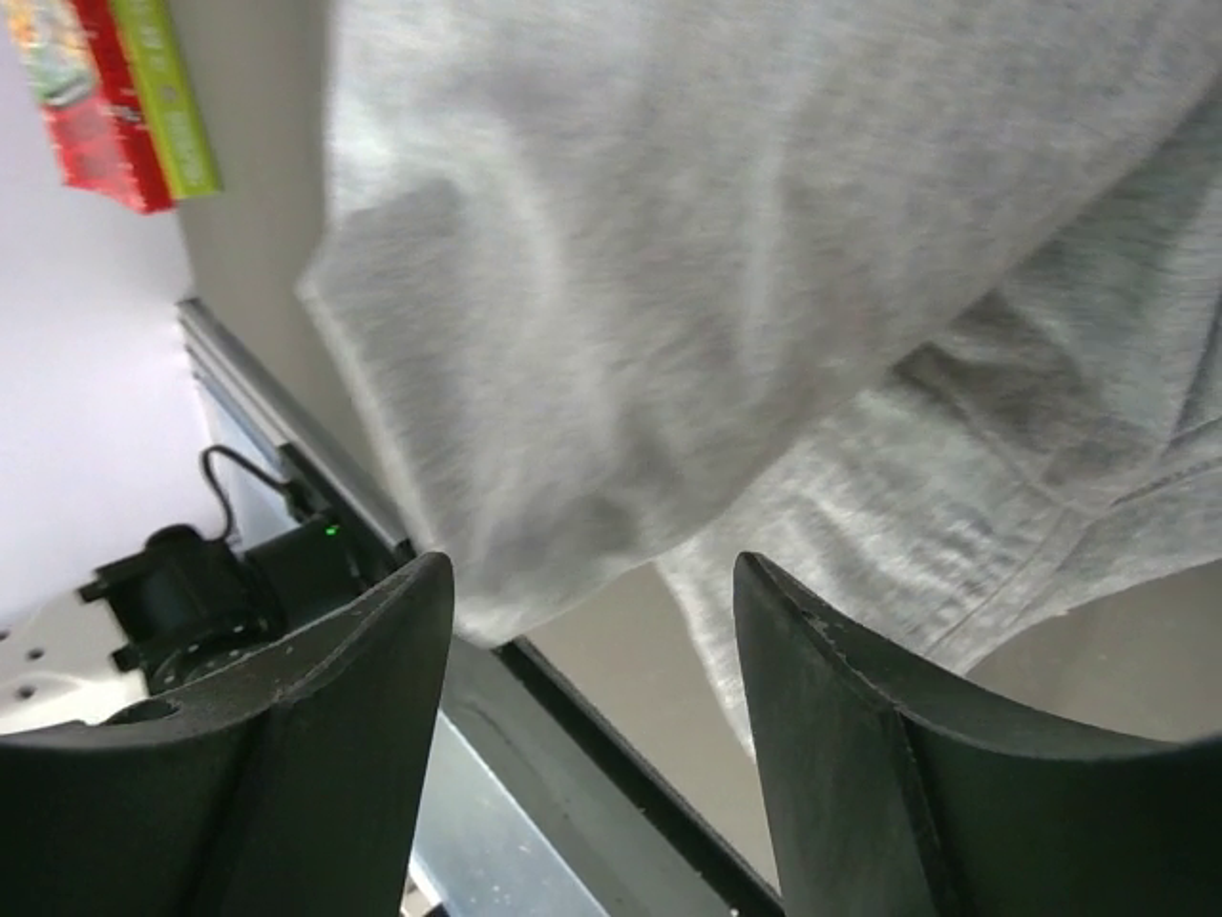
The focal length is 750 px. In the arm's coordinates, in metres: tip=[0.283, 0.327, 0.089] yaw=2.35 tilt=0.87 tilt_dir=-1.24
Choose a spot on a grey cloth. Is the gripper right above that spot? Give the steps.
Grey cloth: at (837, 287)
Going straight down, the gripper lands at: (592, 566)
Error right in the picture ~ 0.030 m
Error up in the picture ~ 0.059 m
Picture right, in the arm's axes = (cos(yaw), sin(yaw)) = (cos(2.35), sin(2.35)) = (-0.703, 0.711)
Picture up, in the arm's axes = (-sin(yaw), cos(yaw)) = (-0.711, -0.703)
Move = error right * picture right + error up * picture up = 0.030 * (-0.703, 0.711) + 0.059 * (-0.711, -0.703) = (-0.063, -0.020) m
New position = tip + move = (0.283, 0.327) + (-0.063, -0.020) = (0.220, 0.307) m
Distance to move = sqrt((-0.063)**2 + (-0.020)**2) = 0.066 m
Lined up (within 0.02 m)? 0.066 >= 0.02, so no
